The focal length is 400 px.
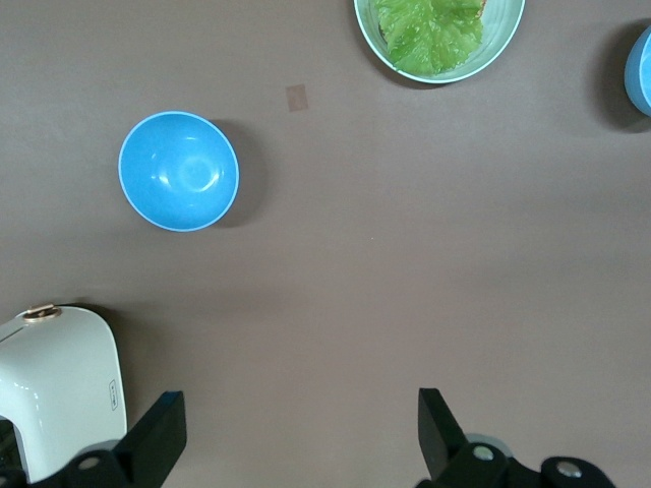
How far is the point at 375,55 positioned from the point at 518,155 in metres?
0.222

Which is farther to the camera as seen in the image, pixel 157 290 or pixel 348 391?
pixel 348 391

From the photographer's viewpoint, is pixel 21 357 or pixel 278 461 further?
pixel 278 461

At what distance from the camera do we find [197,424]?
0.569 m

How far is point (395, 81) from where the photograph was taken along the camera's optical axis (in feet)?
1.579

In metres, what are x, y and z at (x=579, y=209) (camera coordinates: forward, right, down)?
(0.528, 0.338, -0.052)

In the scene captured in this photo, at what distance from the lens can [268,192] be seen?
503 millimetres

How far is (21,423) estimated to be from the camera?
15.28 inches

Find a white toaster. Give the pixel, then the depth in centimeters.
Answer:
[57, 382], 41.2 centimeters

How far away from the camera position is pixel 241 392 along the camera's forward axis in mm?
561

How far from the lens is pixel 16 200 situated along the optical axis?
0.489 metres

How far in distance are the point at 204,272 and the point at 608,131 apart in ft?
1.835

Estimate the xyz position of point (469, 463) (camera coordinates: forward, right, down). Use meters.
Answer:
(0.100, 0.036, 0.055)

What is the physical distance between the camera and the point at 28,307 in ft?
1.703

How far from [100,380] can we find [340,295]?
0.317 meters

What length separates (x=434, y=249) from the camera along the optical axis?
529mm

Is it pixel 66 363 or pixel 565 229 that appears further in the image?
pixel 565 229

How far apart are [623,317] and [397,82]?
0.464 m
